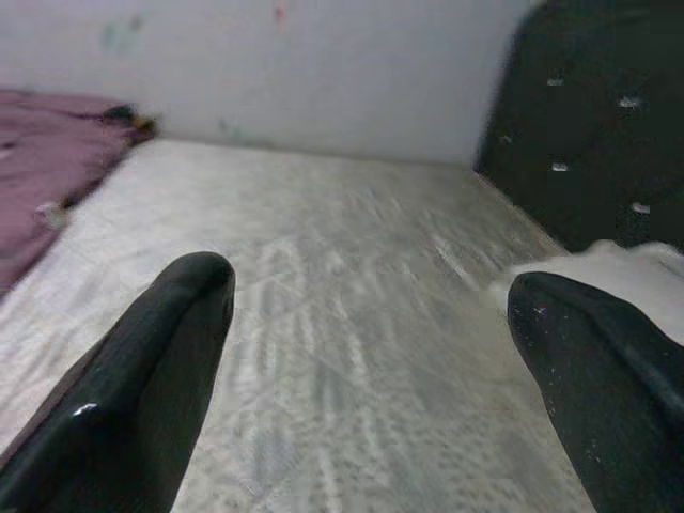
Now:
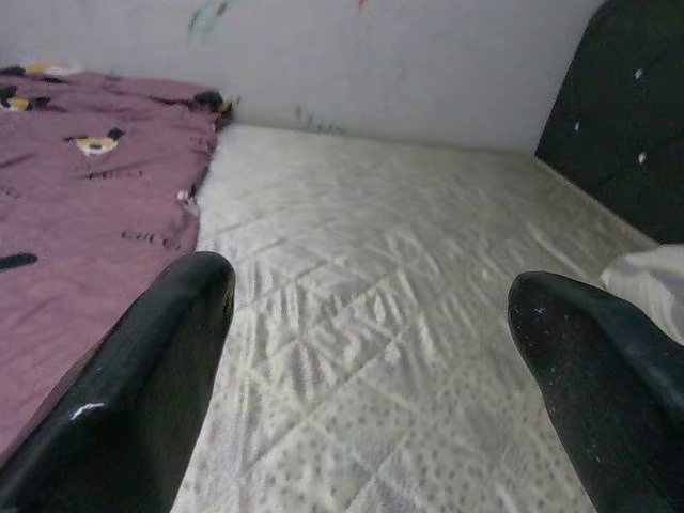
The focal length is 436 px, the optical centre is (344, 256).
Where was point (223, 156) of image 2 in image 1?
[126, 169]
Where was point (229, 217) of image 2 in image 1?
[99, 229]
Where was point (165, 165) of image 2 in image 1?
[46, 177]
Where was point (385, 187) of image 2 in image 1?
[290, 199]
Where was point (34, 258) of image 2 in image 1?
out of view
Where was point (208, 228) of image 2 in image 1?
[68, 240]
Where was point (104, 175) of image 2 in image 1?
out of view
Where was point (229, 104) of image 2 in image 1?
[147, 118]
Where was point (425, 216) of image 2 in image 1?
[321, 228]
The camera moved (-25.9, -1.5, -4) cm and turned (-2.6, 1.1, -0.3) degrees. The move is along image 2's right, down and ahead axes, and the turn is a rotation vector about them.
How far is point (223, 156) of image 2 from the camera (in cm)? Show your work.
Same point in image 1: (126, 169)
Lens distortion: small
Without the rotation = (126, 169) rotated by (2.6, -1.1, 0.3) degrees = (114, 146)
Disparity in x = 114 - 223 = -109 px
Pixels from centre = 114 - 344 = -230 px
Depth = (focal length * move right - pixels from centre * move ahead) / disparity = (436 * (-25.9) - (-230) * (-4)) / (-109) = (-11292.4 - 920) / (-109) = -12212.4 / (-109) = 112.0 cm
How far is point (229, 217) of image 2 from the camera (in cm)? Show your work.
Same point in image 1: (99, 229)
Lens distortion: small
Without the rotation = (99, 229) rotated by (2.6, -1.1, 0.3) degrees = (87, 207)
Disparity in x = 87 - 229 = -142 px
Pixels from centre = 87 - 344 = -257 px
Depth = (focal length * move right - pixels from centre * move ahead) / disparity = (436 * (-25.9) - (-257) * (-4)) / (-142) = (-11292.4 - 1028) / (-142) = -12320.4 / (-142) = 86.8 cm
